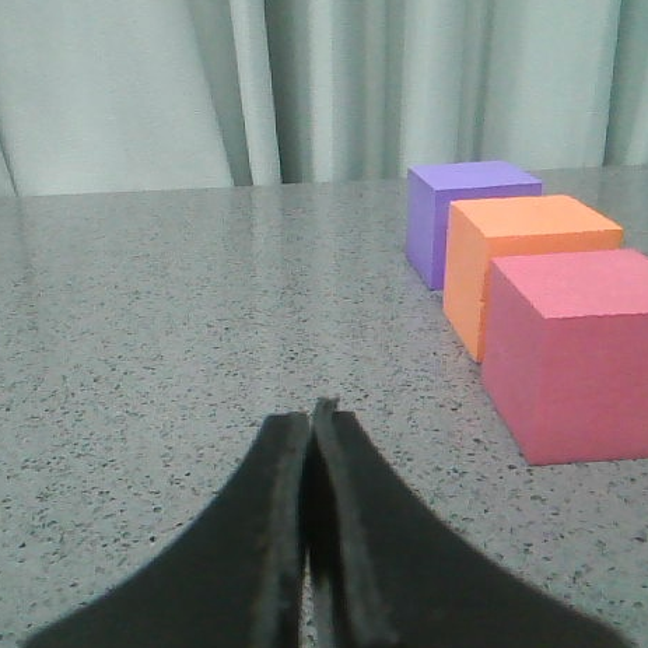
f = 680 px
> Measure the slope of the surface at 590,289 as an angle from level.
about 0 deg
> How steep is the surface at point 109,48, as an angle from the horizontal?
about 89 deg
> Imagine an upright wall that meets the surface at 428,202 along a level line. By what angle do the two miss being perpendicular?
about 90 deg
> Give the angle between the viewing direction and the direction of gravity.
about 64 deg
